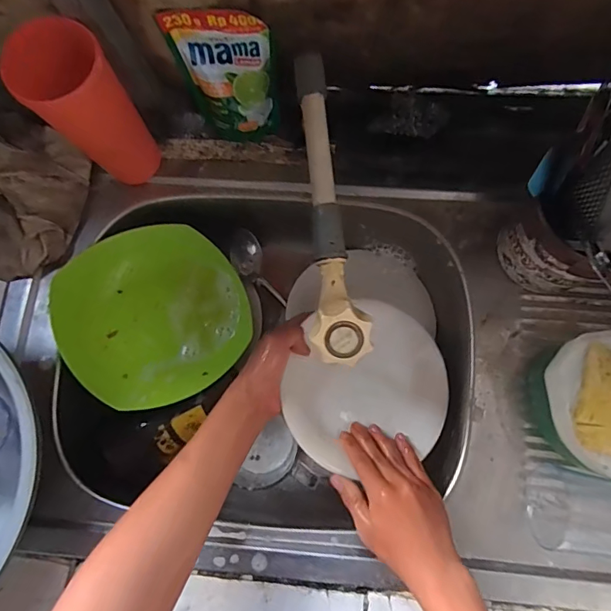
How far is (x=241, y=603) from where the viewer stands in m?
0.459

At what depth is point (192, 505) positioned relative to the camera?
1.253 feet

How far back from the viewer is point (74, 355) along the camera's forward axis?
51.4 centimetres

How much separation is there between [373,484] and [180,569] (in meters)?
0.186

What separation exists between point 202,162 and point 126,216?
0.115 metres

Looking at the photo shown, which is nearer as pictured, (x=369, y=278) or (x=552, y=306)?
(x=552, y=306)

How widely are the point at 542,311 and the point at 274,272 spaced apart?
1.116 ft

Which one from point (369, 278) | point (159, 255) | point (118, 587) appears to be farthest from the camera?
point (369, 278)

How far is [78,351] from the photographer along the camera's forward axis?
51.9cm

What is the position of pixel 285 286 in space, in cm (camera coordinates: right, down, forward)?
(-2.9, -2.7, 64.4)

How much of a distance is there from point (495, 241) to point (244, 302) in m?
0.314

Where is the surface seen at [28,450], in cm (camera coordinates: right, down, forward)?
(-24.4, 12.8, 40.1)

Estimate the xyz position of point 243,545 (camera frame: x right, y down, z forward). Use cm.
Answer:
(-6.4, 24.7, 47.2)

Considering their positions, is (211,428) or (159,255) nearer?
(211,428)

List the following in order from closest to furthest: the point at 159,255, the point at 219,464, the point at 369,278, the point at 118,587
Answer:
the point at 118,587
the point at 219,464
the point at 159,255
the point at 369,278

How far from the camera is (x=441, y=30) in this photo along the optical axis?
460 millimetres

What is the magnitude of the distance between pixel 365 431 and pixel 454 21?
1.407ft

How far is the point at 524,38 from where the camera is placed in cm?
47.9

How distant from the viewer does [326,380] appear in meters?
0.517

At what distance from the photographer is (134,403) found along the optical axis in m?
0.505

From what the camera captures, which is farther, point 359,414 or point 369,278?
point 369,278

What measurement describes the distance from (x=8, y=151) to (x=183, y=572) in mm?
501

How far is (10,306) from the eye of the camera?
0.541 m
